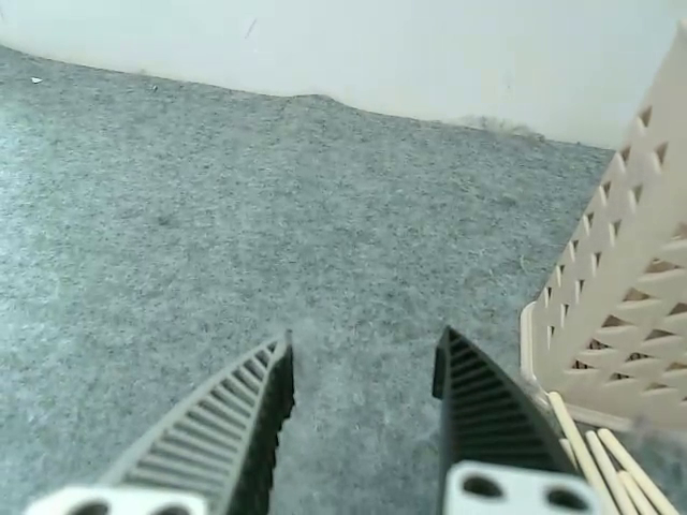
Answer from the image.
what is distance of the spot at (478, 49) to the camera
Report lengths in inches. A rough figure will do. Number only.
14

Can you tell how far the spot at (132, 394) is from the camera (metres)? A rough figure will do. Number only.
0.22

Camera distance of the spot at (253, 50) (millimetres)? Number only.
376

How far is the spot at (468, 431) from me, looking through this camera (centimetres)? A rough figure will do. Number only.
9

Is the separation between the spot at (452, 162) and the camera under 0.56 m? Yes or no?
Yes

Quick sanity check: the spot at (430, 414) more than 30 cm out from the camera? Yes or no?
No

